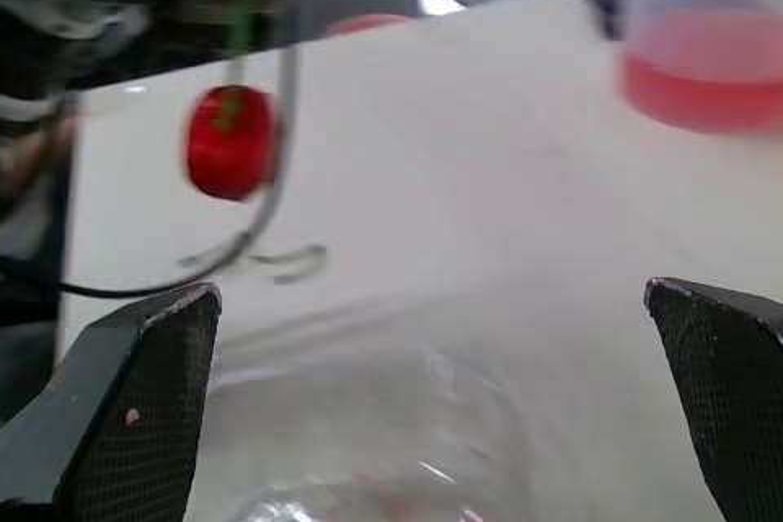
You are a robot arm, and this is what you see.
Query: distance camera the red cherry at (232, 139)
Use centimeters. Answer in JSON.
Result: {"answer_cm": 16.4}
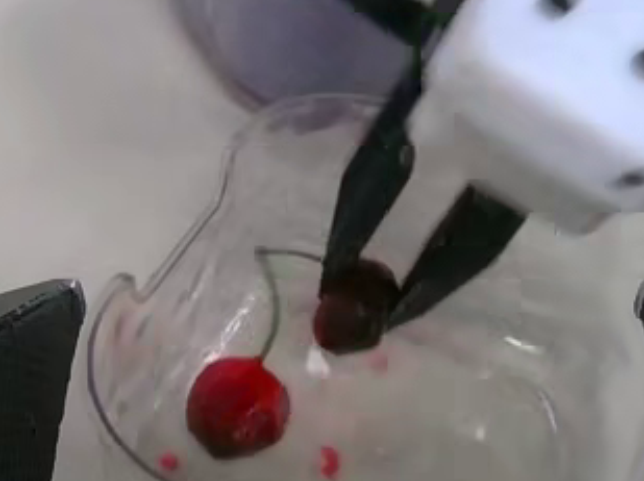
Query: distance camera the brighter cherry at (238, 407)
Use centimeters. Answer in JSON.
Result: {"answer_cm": 24.8}
